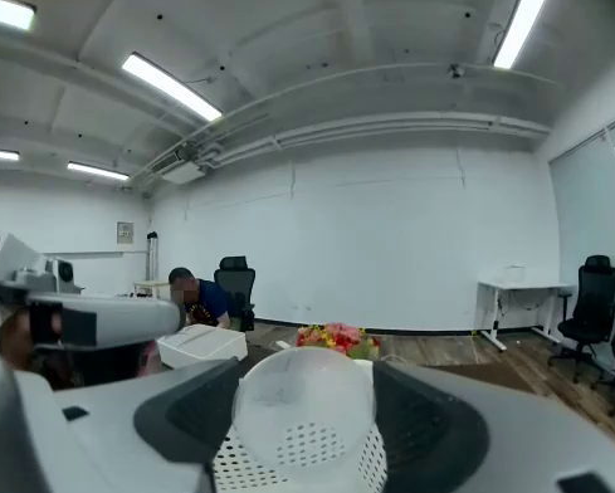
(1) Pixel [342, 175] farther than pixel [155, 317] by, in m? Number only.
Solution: 2.59
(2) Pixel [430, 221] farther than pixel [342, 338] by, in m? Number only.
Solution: 1.87
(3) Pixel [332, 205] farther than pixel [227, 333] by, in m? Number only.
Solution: 2.09
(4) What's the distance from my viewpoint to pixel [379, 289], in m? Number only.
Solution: 2.40
